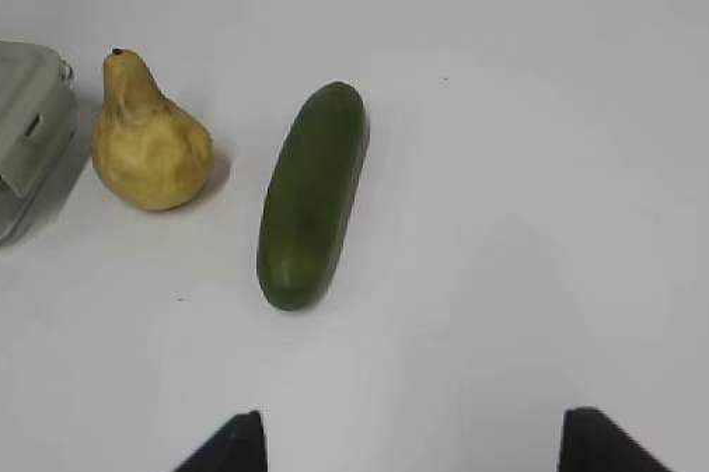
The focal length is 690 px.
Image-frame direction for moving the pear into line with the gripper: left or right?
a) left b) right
b
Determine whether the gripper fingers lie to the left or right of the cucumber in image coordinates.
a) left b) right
b
